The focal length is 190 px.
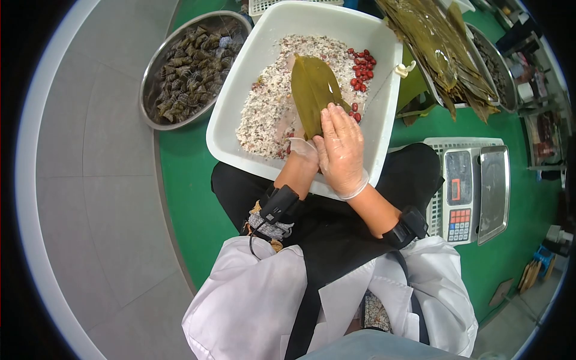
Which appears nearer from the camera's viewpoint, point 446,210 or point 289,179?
point 289,179

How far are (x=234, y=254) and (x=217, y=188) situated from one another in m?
0.201

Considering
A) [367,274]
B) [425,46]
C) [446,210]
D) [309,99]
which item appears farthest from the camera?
[446,210]

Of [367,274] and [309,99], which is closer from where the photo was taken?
[367,274]

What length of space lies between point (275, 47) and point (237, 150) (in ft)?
1.184

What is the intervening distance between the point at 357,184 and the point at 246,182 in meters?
0.244

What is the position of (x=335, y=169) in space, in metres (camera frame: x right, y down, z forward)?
(0.059, -0.014, 0.294)

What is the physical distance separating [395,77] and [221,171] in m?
0.477

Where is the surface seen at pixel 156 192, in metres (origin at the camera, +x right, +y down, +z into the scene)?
(-0.868, 0.086, 0.877)

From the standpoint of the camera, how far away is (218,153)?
0.393 m

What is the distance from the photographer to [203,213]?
0.952 meters

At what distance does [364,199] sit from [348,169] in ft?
0.223

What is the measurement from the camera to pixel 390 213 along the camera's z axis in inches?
12.12

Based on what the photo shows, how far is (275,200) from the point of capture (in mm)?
295

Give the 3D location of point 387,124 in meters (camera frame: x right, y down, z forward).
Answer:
(0.194, -0.117, 0.359)

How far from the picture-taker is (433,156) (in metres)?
0.395

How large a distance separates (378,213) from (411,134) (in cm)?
69.8

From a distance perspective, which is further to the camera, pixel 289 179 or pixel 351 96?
pixel 351 96

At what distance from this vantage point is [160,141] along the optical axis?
3.006 feet

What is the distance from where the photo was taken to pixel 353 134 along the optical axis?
292 mm

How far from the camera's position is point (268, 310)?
0.172m

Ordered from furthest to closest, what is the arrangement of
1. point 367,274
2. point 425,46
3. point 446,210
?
point 446,210, point 425,46, point 367,274

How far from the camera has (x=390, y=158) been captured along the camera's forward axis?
0.472 meters
